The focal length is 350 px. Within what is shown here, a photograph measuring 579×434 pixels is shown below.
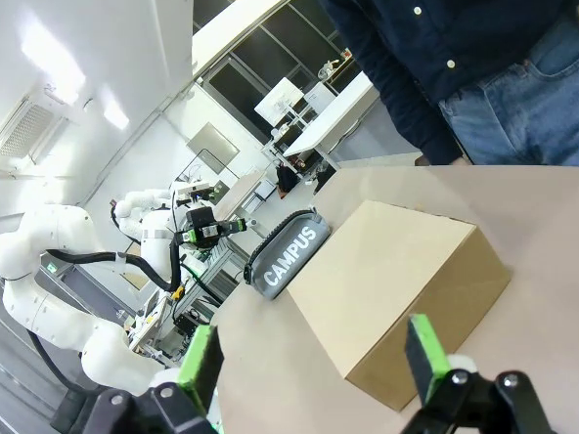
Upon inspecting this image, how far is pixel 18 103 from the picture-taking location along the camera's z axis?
78.34 inches

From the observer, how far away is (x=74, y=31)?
200.4cm

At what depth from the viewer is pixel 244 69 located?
19.420ft

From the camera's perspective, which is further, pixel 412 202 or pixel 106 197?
pixel 106 197

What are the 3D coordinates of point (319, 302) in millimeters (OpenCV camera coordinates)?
(35, 102, 413)

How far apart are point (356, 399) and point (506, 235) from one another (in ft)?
0.849

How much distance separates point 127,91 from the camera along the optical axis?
3.825 meters

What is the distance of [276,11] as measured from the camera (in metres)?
5.856

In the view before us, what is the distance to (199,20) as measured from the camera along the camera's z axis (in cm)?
547.0

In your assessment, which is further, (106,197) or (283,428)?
(106,197)

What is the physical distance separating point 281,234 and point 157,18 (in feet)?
10.578

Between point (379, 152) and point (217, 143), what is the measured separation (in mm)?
3268

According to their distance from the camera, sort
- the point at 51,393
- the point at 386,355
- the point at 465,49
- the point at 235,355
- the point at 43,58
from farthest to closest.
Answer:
1. the point at 51,393
2. the point at 43,58
3. the point at 235,355
4. the point at 465,49
5. the point at 386,355

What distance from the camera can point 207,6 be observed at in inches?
214.67

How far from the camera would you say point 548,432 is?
0.062 m

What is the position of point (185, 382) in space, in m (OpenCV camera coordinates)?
(-0.033, 0.051, 0.098)

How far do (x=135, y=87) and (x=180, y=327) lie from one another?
10.258 feet

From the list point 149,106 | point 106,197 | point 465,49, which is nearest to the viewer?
point 465,49

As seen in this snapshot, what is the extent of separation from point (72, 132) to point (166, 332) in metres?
2.545

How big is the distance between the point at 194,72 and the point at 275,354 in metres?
5.914

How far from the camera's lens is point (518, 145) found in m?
0.472

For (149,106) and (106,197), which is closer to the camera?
(149,106)

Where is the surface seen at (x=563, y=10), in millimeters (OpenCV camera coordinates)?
(346, -268, 291)
